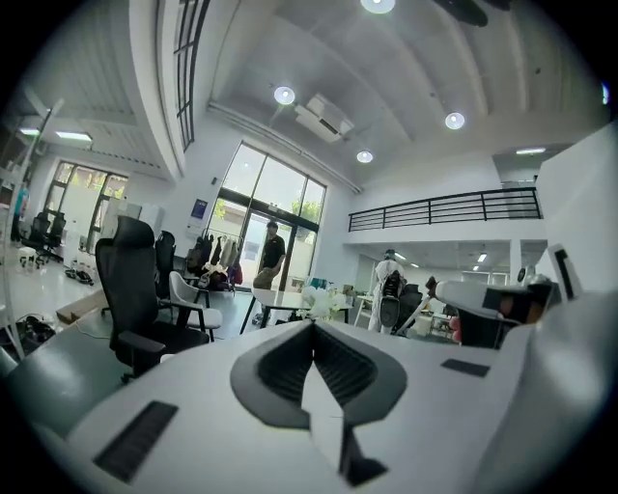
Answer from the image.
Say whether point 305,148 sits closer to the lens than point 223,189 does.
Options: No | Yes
No
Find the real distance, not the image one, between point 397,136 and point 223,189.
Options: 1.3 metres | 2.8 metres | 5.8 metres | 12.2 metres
5.8 metres
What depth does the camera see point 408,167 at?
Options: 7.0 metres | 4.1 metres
4.1 metres
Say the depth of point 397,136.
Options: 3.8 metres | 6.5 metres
3.8 metres
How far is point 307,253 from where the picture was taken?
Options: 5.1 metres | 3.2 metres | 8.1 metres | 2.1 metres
5.1 metres
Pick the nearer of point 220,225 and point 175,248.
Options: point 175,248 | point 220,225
point 175,248
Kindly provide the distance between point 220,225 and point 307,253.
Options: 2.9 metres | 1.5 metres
2.9 metres
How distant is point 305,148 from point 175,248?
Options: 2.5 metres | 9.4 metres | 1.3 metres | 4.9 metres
4.9 metres
